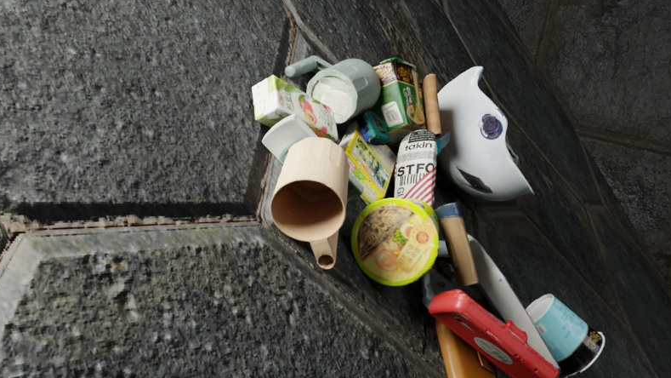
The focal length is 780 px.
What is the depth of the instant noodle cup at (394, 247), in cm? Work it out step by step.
Edges: (350, 241), (439, 241)
Real size parallel to the image plane ≈ 11.7 cm
Size in the image = 439 − 350 = 89 px
Distance = focal length × real size / size in the image = 780 × 11.7 / 89 = 102.5 cm
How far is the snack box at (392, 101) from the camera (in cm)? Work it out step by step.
Edges: (393, 57), (393, 145)
Real size parallel to the image plane ≈ 13.9 cm
Size in the image = 145 − 57 = 88 px
Distance = focal length × real size / size in the image = 780 × 13.9 / 88 = 123.2 cm
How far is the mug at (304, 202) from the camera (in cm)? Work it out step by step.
Edges: (342, 149), (318, 266)
Real size parallel to the image plane ≈ 14.0 cm
Size in the image = √((342 − 318)² + (266 − 149)²) = 119 px
Distance = focal length × real size / size in the image = 780 × 14.0 / 119 = 91.8 cm
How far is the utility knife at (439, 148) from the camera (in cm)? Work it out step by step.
Edges: (395, 162), (451, 134)
Real size parallel to the image plane ≈ 10.2 cm
Size in the image = √((451 − 395)² + (162 − 134)²) = 63 px
Distance = focal length × real size / size in the image = 780 × 10.2 / 63 = 126.3 cm
